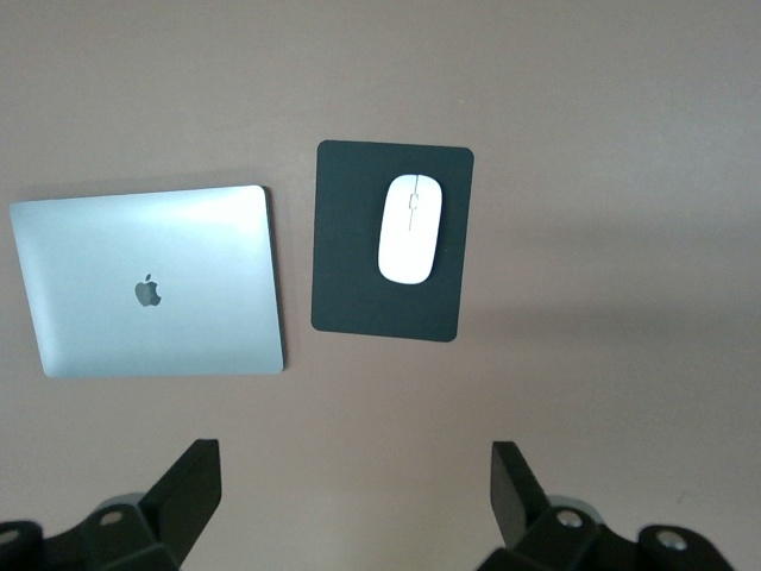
[request] how wide would u say the laptop at <151, 284> is
[reply] 211 mm
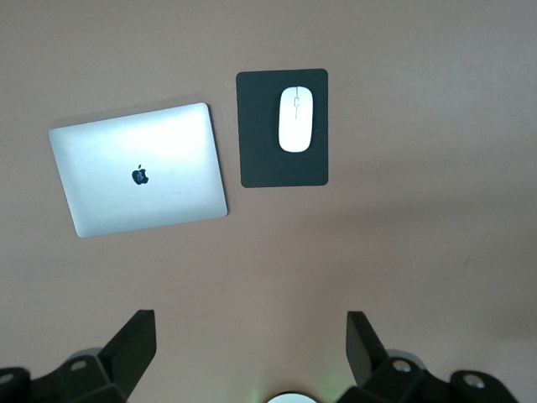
[request] how wide would u say the mouse at <297, 98> is
[reply] 58 mm
